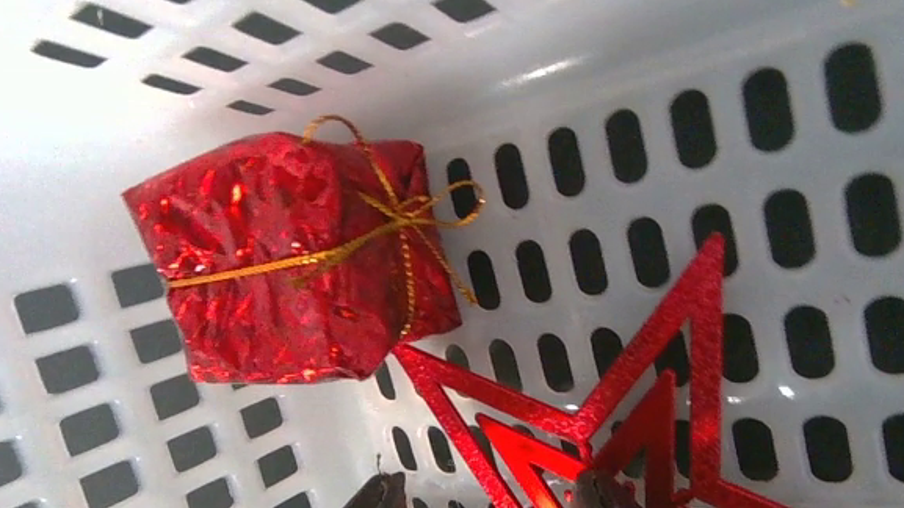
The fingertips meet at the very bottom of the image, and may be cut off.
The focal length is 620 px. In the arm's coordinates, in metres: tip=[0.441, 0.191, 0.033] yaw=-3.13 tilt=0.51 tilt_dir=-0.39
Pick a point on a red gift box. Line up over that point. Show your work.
Red gift box: pixel (293, 245)
Where the gripper would land: (517, 473)
Error right in the picture ≈ -0.021 m
Error up in the picture ≈ 0.042 m
Picture right, in the arm's axes = (cos(yaw), sin(yaw)) = (cos(-3.13), sin(-3.13)) = (-1.000, -0.012)
Picture up, in the arm's axes = (-sin(yaw), cos(yaw)) = (0.012, -1.000)
Move = error right × picture right + error up × picture up = -0.021 × (-1.000, -0.012) + 0.042 × (0.012, -1.000) = (0.022, -0.042) m
Goal = tip + move = (0.441, 0.191) + (0.022, -0.042) = (0.463, 0.149) m
Distance to move = √(0.022² + (-0.042)²) = 0.047 m
Lined up before the move (within 0.02 m)? 0.047 ≥ 0.02, so no
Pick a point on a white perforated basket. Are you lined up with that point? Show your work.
White perforated basket: pixel (669, 77)
Where the gripper would land: (517, 473)
Error right in the picture ≈ 0.020 m
Error up in the picture ≈ 0.063 m
Picture right, in the arm's axes = (cos(yaw), sin(yaw)) = (cos(-3.13), sin(-3.13)) = (-1.000, -0.012)
Picture up, in the arm's axes = (-sin(yaw), cos(yaw)) = (0.012, -1.000)
Move = error right × picture right + error up × picture up = 0.020 × (-1.000, -0.012) + 0.063 × (0.012, -1.000) = (-0.019, -0.063) m
Goal = tip + move = (0.441, 0.191) + (-0.019, -0.063) = (0.422, 0.128) m
Distance to move = √((-0.019)² + (-0.063)²) = 0.066 m
Lined up (within 0.02 m)? 0.066 ≥ 0.02, so no
